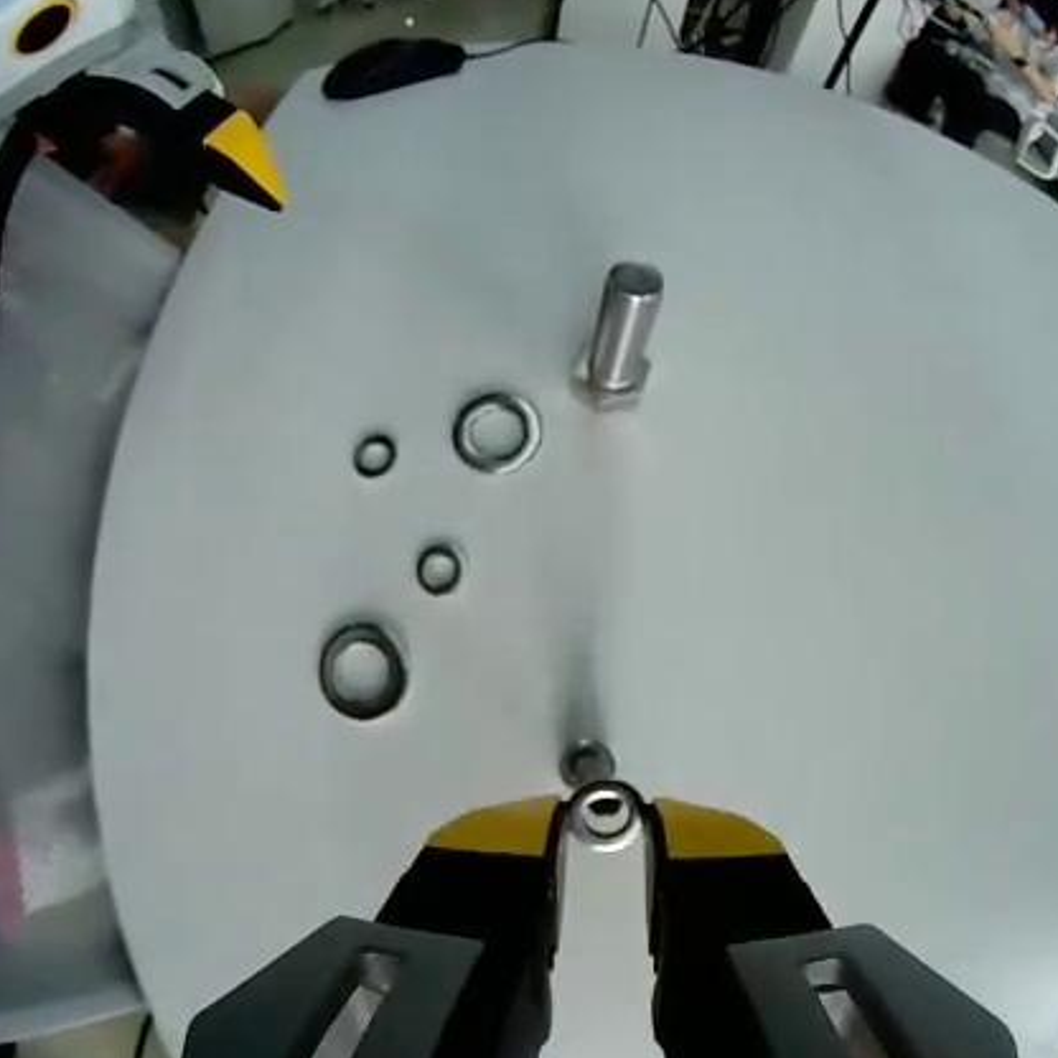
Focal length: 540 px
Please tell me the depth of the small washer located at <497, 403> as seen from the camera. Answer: Roughly 21.0 cm from the viewpoint.
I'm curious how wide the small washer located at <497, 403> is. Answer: roughly 3.4 cm
